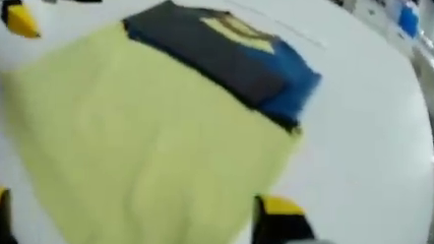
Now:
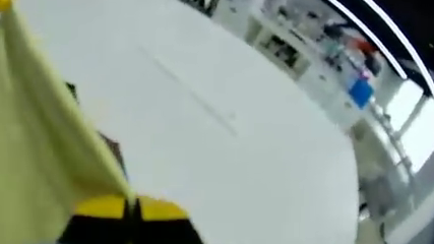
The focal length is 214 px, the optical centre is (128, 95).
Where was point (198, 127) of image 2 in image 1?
[298, 45]
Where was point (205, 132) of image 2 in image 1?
[304, 48]
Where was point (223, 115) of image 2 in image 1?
[309, 37]
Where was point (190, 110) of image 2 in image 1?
[286, 35]
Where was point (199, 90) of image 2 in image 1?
[285, 22]
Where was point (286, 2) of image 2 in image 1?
out of view
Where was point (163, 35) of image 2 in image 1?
out of view
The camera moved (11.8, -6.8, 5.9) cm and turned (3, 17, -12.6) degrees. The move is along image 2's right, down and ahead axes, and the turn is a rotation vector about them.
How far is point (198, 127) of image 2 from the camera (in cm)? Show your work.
In image 1: (298, 45)
Lens distortion: too large to triangulate
Depth: about 33.6 cm
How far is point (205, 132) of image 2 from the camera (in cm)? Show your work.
In image 1: (304, 48)
Lens distortion: too large to triangulate
Depth: about 33.0 cm
